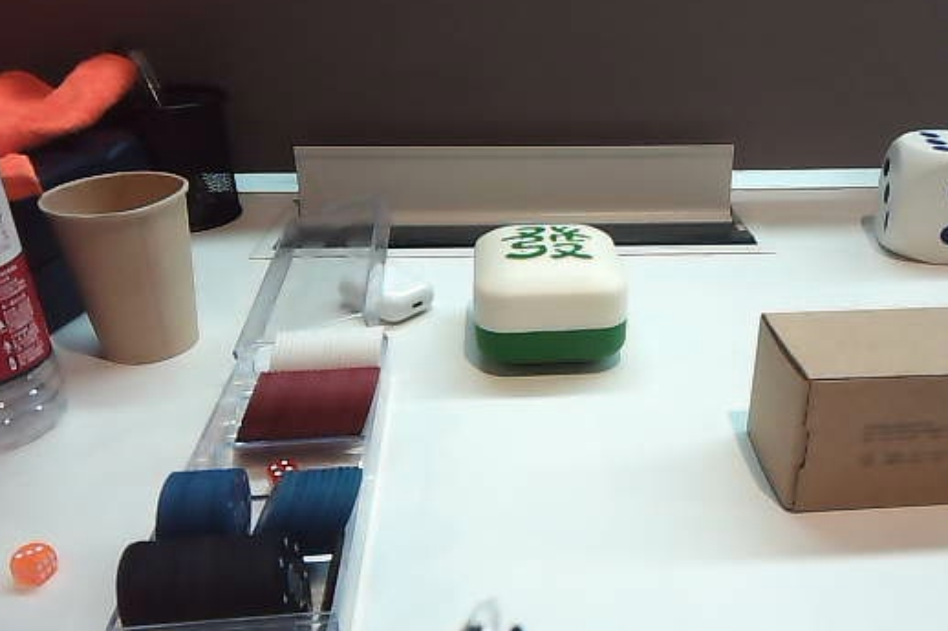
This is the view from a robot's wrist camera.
Which is farther away in this picture, the rectangular box near (x=925, y=406) or the paper cup near (x=119, y=224)?
The paper cup.

length the paper cup near (x=119, y=224) please
(Unit: cm)
Roughly 10.6 cm.

Depth to the bottle, please. (Unit: cm)
Roughly 39.5 cm.

